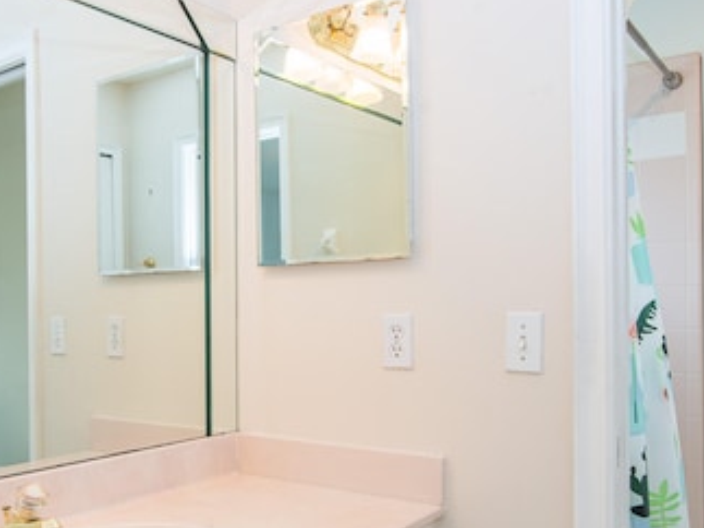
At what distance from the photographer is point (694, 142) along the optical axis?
2.76 metres

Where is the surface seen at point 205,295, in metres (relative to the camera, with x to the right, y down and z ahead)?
(-0.37, 0.08, 1.73)

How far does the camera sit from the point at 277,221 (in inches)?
66.7

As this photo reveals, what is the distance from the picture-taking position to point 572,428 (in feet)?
4.32

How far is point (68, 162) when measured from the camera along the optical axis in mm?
1482

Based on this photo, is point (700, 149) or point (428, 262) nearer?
point (428, 262)

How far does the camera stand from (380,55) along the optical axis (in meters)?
1.55

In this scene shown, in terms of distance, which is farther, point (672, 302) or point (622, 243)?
point (672, 302)

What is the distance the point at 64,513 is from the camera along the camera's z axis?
128 centimetres

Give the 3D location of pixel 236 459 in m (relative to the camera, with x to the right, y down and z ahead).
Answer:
(-0.29, 0.49, 1.70)

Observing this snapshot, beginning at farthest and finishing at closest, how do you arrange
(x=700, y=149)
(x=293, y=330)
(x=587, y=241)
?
(x=700, y=149) → (x=293, y=330) → (x=587, y=241)

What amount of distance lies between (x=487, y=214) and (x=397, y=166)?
8.6 inches

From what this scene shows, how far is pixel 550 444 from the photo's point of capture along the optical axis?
134cm

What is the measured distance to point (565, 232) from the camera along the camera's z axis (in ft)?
4.42

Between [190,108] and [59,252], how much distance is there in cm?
53

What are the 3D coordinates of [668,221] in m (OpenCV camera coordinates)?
(1.16, -0.15, 2.80)

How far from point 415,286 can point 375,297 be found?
10 cm

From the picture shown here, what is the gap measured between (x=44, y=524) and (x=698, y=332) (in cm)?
239

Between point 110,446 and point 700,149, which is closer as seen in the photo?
point 110,446

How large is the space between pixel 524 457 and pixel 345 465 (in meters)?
0.39

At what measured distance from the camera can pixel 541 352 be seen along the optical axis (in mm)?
1353

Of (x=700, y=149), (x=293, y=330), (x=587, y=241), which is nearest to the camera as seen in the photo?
(x=587, y=241)

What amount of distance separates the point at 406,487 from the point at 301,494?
229 mm
